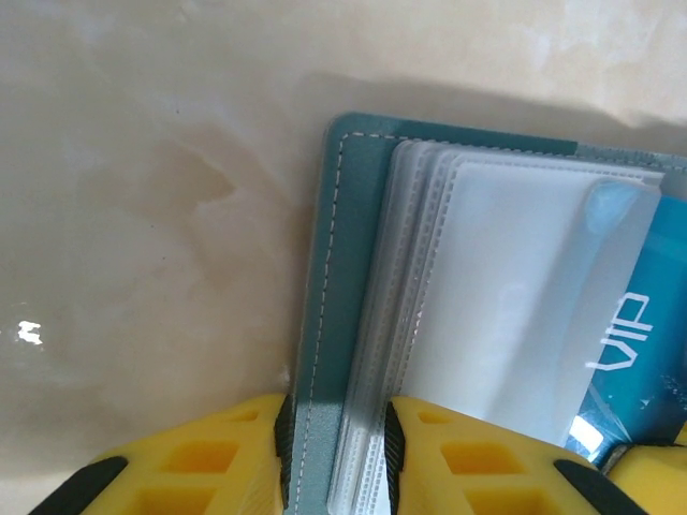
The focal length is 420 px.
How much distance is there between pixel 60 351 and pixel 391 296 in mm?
62

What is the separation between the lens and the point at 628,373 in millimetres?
108

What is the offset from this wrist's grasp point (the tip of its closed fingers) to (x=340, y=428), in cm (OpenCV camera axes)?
(0.0, 0.4, 0.2)

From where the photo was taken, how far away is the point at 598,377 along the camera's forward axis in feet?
0.350

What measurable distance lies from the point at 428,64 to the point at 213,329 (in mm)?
67

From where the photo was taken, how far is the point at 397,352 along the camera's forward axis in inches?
3.46

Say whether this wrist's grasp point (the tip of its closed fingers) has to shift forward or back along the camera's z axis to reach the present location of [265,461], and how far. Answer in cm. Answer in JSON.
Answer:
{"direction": "back", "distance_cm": 2.6}

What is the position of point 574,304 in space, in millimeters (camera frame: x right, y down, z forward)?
(55, 10, 97)

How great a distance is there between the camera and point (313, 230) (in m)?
0.082

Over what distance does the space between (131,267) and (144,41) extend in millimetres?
37

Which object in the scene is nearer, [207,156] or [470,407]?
[207,156]

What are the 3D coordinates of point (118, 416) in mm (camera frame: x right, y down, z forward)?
(-44, 31, 84)

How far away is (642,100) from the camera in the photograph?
102 mm

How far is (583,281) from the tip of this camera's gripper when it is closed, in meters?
0.063

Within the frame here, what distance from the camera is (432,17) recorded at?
0.255ft

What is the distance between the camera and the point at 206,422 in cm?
7.6

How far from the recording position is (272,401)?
85 millimetres

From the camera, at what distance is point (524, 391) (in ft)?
0.337

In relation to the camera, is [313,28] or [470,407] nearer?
[313,28]

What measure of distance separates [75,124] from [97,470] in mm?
52

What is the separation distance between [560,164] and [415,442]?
62 mm

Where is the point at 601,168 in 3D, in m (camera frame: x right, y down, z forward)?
(0.056, -0.020, 0.089)

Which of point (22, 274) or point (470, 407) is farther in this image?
point (470, 407)

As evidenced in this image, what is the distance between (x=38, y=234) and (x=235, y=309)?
0.118 feet

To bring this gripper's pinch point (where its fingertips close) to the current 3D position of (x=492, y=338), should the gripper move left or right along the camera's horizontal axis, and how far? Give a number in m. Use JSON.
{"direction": "right", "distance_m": 0.034}
